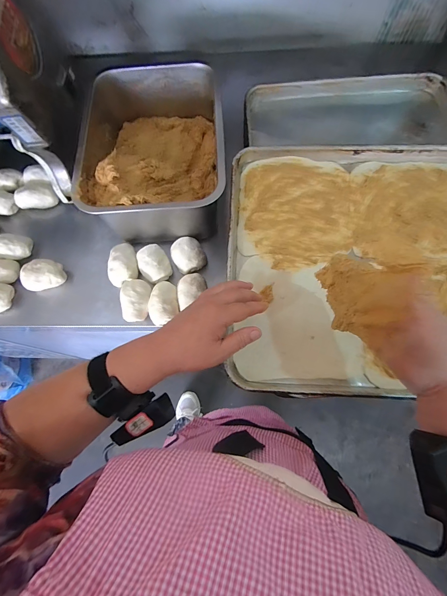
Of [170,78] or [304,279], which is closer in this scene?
[304,279]

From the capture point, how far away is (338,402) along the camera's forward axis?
1197 mm

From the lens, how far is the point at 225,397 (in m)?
1.262

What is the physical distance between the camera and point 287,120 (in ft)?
1.871

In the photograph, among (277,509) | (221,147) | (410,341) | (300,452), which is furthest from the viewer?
(221,147)

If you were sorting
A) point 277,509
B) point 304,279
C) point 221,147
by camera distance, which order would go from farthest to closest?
point 221,147 → point 304,279 → point 277,509

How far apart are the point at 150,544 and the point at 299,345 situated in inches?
11.40

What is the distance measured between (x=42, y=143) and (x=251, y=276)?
430 millimetres

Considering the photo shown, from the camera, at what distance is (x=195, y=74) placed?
0.585 metres

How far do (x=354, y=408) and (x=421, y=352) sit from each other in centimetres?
107.1

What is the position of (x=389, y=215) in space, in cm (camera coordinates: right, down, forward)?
(26.9, -13.4, 46.2)

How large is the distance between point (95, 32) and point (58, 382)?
98.9 cm

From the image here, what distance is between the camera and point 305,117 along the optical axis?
0.570m

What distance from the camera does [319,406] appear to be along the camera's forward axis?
121.5cm

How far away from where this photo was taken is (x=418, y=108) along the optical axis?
580 millimetres

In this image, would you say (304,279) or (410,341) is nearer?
(410,341)

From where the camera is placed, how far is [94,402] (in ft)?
0.950

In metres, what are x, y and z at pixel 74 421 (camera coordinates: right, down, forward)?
(-0.147, 0.122, 0.281)

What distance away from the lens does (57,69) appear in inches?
21.58

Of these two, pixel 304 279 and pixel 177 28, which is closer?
pixel 304 279

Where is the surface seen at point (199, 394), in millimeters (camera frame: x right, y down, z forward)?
(-106, 422, 1251)

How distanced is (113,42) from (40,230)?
0.605 meters

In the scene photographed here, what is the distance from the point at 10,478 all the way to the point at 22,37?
0.602 metres
